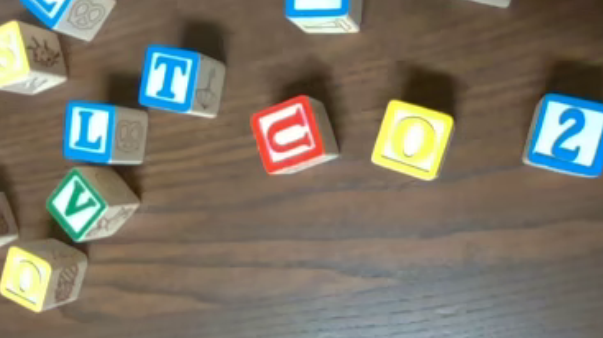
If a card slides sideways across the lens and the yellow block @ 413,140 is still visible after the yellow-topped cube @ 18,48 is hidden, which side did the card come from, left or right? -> left
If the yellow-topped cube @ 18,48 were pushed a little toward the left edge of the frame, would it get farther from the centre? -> yes
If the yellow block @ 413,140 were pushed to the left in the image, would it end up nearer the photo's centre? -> yes
